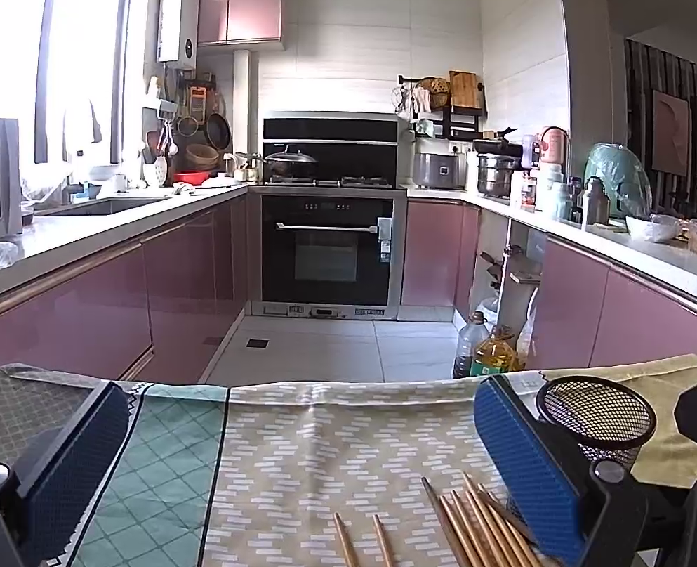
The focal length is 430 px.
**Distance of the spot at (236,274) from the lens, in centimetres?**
222.9 centimetres

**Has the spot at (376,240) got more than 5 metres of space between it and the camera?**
no

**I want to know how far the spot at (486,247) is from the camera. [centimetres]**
209.6 centimetres

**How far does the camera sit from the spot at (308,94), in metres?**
2.708 metres

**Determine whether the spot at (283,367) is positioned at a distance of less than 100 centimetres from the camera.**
no

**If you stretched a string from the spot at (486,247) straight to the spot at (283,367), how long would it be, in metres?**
1.151 metres

